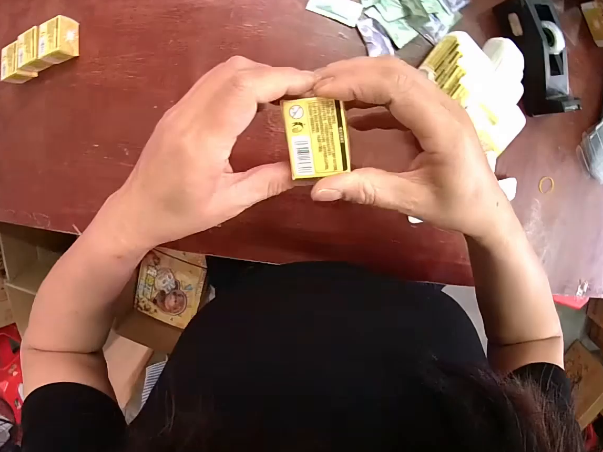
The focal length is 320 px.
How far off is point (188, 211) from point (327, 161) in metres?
0.087

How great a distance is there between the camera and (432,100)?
0.153 meters

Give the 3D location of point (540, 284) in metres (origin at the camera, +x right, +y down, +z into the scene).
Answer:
(0.227, 0.051, 0.239)

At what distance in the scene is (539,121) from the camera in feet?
1.051

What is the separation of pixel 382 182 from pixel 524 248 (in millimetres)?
148

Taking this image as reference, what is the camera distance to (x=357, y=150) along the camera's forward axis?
350 millimetres

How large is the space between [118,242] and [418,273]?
0.290m

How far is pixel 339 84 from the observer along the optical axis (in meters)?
0.159

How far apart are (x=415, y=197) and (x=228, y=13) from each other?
280mm

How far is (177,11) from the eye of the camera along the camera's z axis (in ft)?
0.944

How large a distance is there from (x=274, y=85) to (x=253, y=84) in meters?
0.012

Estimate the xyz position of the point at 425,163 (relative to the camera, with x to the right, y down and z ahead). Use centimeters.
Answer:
(7.1, -3.6, 17.3)

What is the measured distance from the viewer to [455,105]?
0.165 metres

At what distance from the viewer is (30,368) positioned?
0.195 m

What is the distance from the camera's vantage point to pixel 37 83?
29.4 centimetres

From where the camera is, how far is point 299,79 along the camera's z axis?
0.530ft

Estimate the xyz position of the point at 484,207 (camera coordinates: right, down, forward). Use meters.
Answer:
(0.118, -0.013, 0.184)
